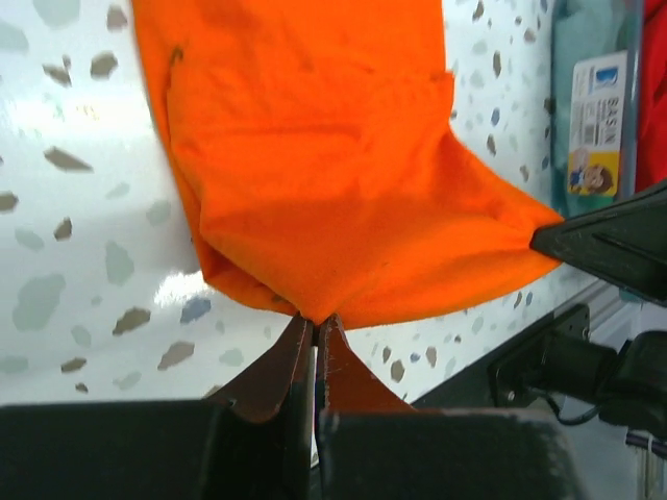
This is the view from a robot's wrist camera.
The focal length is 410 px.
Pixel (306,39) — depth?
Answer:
Its depth is about 23.1 cm.
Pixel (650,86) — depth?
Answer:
Its depth is about 34.2 cm.
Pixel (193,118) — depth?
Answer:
Its depth is about 20.1 cm.
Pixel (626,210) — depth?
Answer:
Its depth is about 24.3 cm.
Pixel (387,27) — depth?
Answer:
Its depth is about 26.9 cm.
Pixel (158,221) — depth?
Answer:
Its depth is about 20.7 cm.
